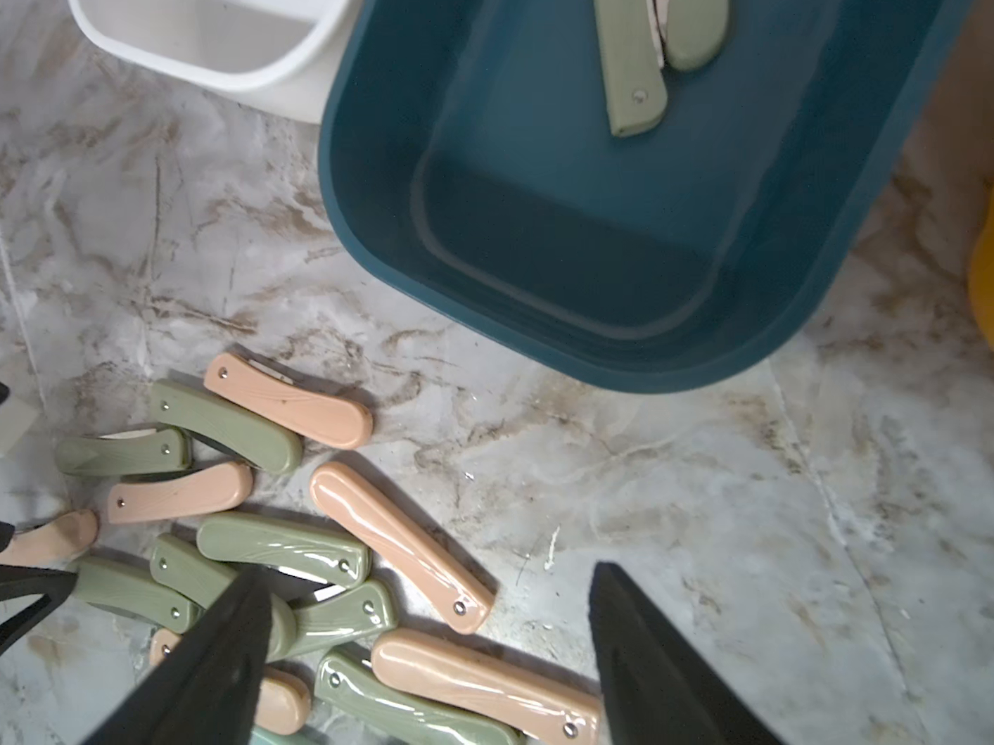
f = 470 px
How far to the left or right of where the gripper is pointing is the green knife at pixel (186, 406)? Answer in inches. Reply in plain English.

The lateral move that lines the hand up with the green knife at pixel (186, 406) is 5.3 inches left.

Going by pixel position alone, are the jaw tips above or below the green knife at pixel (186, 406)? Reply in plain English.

In the photo, the jaw tips are below the green knife at pixel (186, 406).

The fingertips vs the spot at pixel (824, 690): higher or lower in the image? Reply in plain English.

The fingertips are higher in the image.

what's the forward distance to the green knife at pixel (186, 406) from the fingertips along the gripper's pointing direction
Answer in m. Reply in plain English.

The approach-axis offset between the TCP and the green knife at pixel (186, 406) is 0.147 metres.

